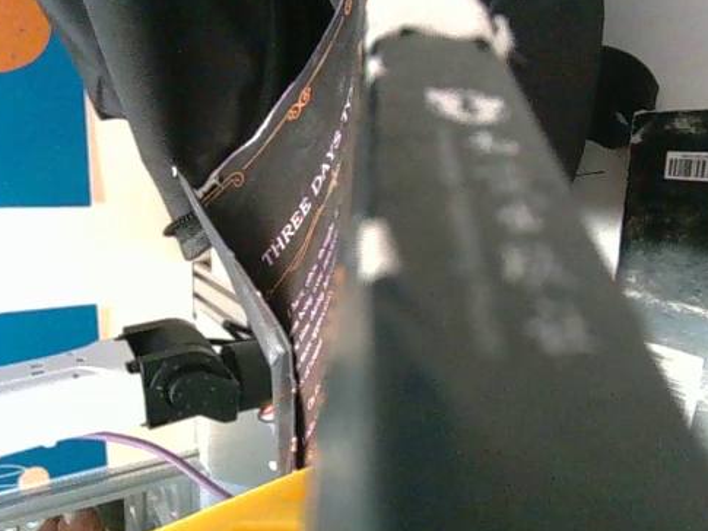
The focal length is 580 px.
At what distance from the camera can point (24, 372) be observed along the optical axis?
0.419 metres

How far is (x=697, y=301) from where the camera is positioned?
215 millimetres

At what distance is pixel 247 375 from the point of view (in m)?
0.490

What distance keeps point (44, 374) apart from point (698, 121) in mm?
431

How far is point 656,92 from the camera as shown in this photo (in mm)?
236

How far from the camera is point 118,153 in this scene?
2.360ft

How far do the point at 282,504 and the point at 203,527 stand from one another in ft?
0.034

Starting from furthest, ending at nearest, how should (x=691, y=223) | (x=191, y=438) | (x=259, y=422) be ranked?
(x=191, y=438)
(x=259, y=422)
(x=691, y=223)

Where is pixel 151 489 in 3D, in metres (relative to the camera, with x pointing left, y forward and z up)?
(0.282, 0.792, -0.312)

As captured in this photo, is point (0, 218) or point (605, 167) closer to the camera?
point (605, 167)

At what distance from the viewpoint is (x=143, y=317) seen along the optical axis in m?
0.773

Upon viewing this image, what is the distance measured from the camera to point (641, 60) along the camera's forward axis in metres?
0.242

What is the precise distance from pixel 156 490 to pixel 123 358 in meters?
0.444

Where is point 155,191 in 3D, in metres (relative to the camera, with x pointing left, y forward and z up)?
(0.256, 0.751, 0.095)

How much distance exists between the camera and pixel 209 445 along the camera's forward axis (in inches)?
30.70

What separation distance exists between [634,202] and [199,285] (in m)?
0.645

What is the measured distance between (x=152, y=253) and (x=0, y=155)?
0.201 m

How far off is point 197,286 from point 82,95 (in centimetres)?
27.3

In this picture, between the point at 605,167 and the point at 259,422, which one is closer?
the point at 605,167

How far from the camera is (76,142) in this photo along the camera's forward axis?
27.29 inches

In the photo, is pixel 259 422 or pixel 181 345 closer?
pixel 181 345

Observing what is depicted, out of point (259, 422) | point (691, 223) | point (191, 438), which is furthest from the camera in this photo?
point (191, 438)

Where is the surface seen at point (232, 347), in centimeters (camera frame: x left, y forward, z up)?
(10.6, 50.6, -7.3)
